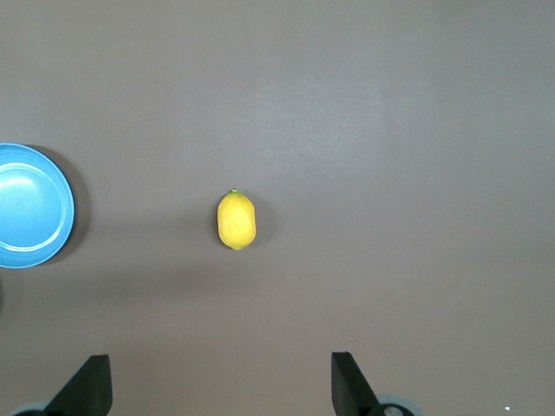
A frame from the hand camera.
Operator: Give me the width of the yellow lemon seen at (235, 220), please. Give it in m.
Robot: Approximately 0.06 m.
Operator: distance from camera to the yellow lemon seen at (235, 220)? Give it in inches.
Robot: Approximately 22 in.
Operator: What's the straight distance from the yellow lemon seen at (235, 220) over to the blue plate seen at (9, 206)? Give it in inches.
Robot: Roughly 14 in.
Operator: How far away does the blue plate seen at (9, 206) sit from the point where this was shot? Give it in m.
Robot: Approximately 0.60 m.
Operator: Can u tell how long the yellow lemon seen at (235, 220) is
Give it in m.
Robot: I make the yellow lemon seen at (235, 220) about 0.09 m.
